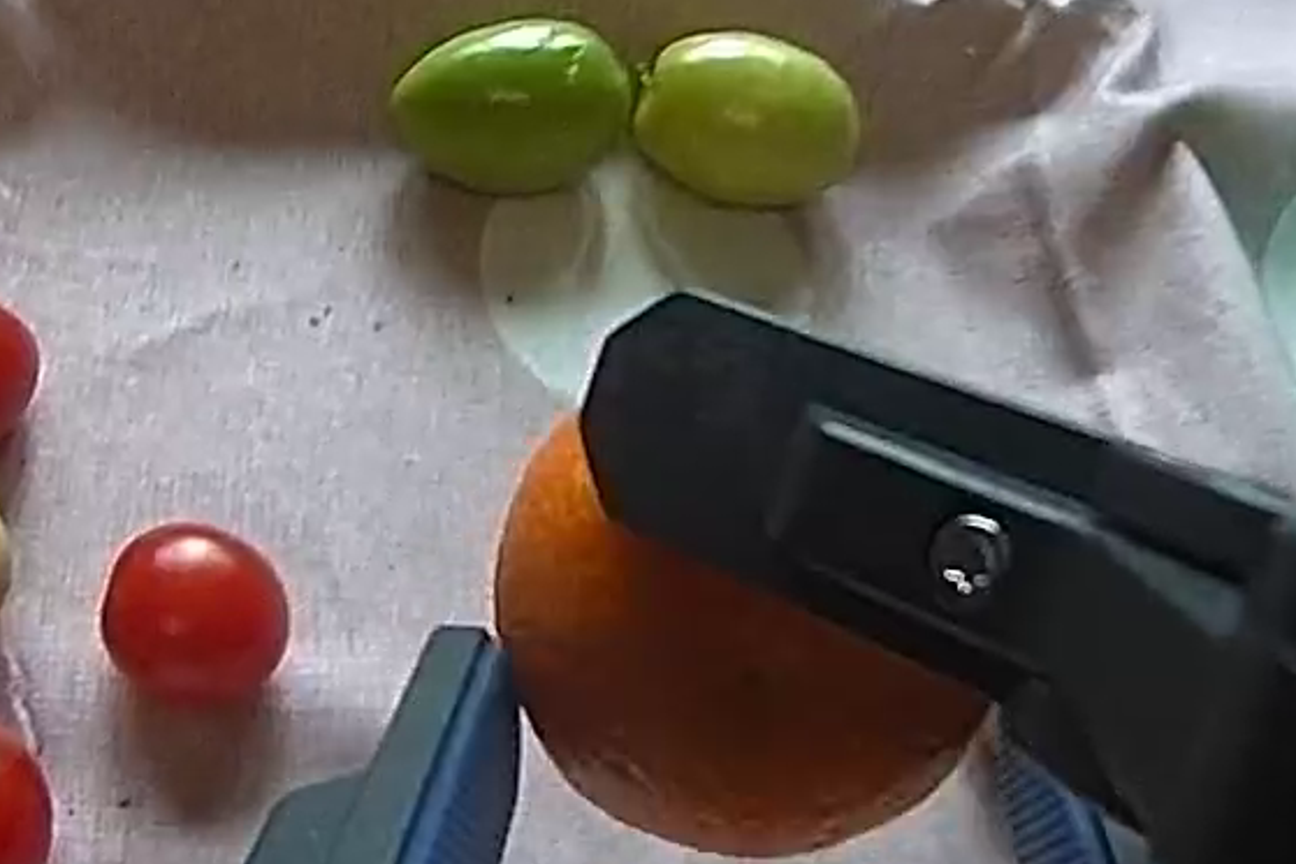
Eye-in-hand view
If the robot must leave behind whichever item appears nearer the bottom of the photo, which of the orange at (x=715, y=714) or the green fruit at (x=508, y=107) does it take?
the green fruit
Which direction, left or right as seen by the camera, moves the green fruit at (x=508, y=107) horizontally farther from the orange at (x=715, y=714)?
left
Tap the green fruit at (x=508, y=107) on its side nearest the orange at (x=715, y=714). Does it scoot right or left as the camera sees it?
left
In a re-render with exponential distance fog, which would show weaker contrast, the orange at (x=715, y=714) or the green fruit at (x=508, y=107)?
the green fruit
